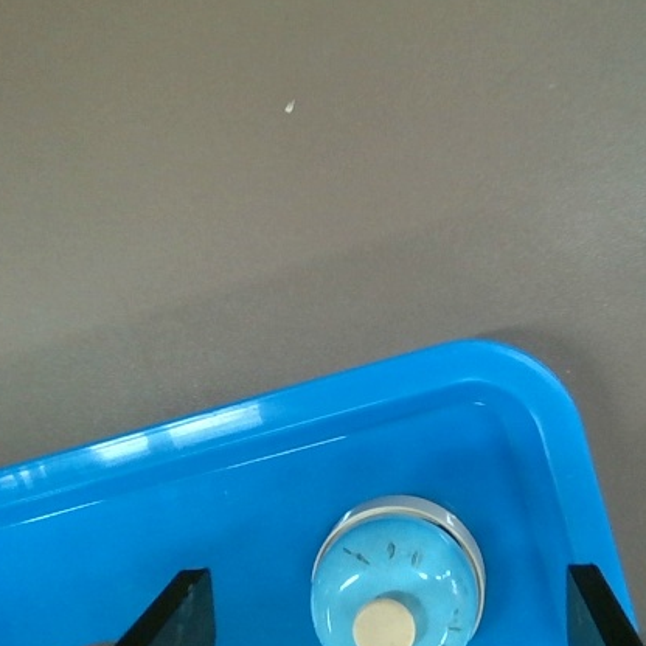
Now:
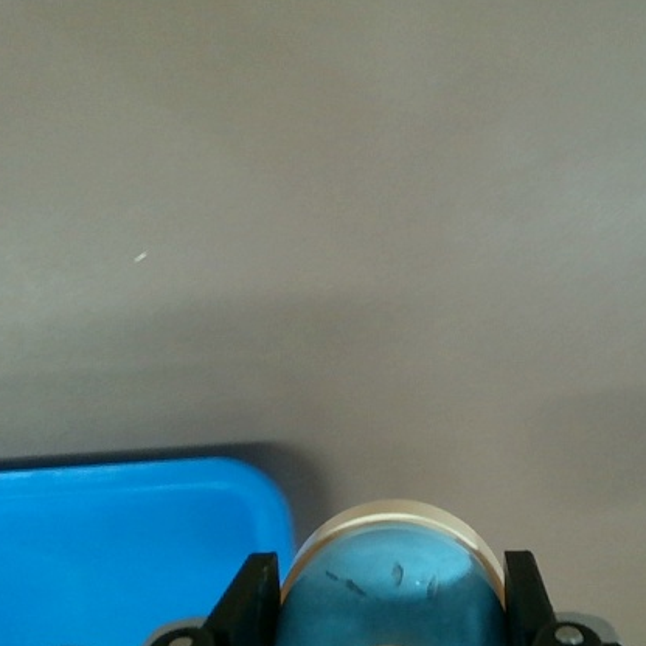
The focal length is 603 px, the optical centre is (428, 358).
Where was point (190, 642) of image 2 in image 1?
on the gripper
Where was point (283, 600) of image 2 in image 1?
on the gripper
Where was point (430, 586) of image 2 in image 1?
moved
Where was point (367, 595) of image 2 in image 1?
moved
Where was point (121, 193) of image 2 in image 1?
[253, 33]
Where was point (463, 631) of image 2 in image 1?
moved
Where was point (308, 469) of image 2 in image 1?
[572, 356]
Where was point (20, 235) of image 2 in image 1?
[138, 123]
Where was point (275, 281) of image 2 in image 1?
[476, 97]
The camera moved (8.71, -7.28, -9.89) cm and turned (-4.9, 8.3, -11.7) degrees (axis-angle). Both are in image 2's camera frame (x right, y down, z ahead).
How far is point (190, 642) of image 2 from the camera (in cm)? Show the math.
In image 1: it moves with the camera, so can't triangulate
Estimated depth ≈ 11.2 cm
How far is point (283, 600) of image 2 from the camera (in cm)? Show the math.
In image 1: it moves with the camera, so can't triangulate
Estimated depth ≈ 14.9 cm
